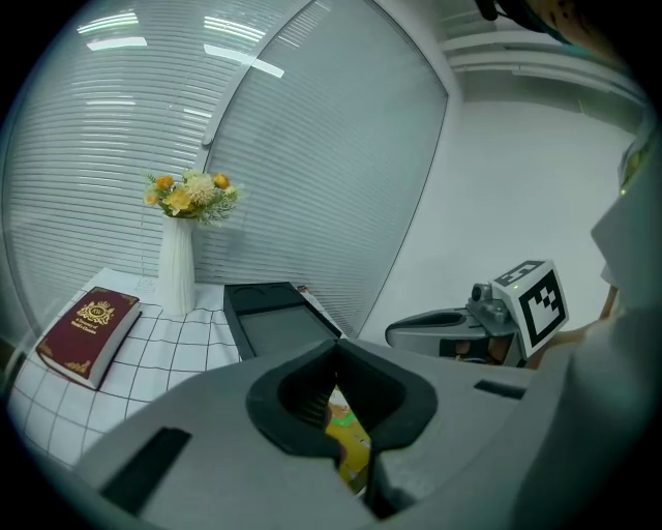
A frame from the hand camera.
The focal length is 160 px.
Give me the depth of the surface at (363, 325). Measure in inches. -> 46.5 in
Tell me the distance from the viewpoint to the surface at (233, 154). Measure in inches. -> 14.6 in
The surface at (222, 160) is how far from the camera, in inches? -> 14.3 in
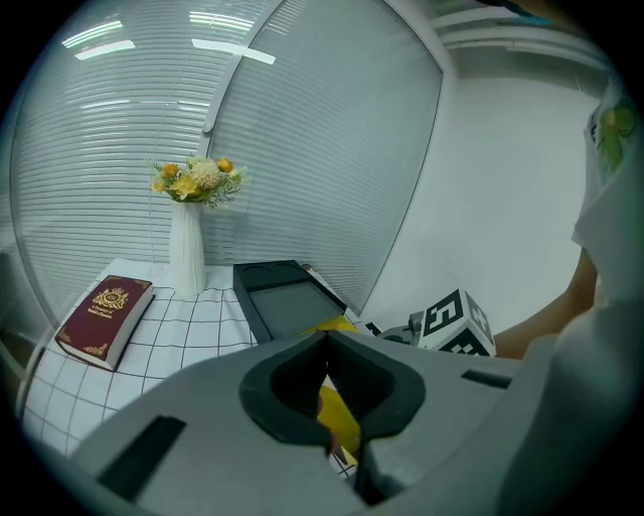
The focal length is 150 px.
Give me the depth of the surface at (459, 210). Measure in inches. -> 26.7 in
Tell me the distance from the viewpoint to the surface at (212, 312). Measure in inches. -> 12.1 in
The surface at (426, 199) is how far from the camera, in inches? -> 32.7 in
